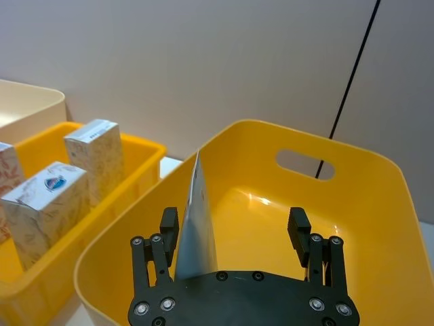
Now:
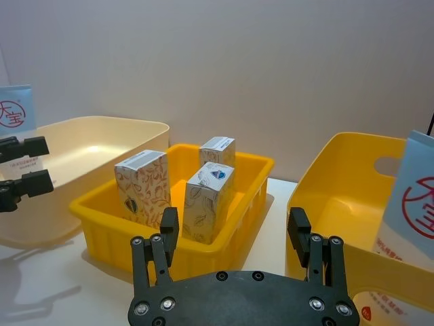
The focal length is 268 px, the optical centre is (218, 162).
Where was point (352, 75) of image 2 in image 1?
[261, 52]
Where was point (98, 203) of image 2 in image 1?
out of view
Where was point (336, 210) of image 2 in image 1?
[235, 203]
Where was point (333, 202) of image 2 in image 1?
[233, 193]
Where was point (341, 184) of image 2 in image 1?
[244, 174]
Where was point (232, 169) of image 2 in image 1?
[83, 172]
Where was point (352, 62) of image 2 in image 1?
[261, 36]
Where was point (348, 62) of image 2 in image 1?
[256, 35]
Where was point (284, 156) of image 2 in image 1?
[193, 138]
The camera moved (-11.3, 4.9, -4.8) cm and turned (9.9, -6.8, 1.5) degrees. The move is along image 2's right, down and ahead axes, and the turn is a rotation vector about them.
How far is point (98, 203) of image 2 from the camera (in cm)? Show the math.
In image 1: out of view, so can't triangulate
Depth ≈ 31.5 cm
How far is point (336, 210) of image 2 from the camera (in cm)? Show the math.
In image 1: (235, 203)
Lens distortion: small
With the camera's turn undone = (235, 203) rotated by (-9.9, 6.8, -1.5) degrees = (271, 252)
Shift in x = 271 − 336 = -65 px
Pixels from centre = 271 − 218 = 53 px
Depth = (focal length × move right − pixels from centre × move ahead) ÷ shift = (268 × (-11.3) − 53 × (-4.8)) ÷ (-65) = (-3028.4 − (-254.4)) ÷ (-65) = -2774 ÷ (-65) = 42.7 cm
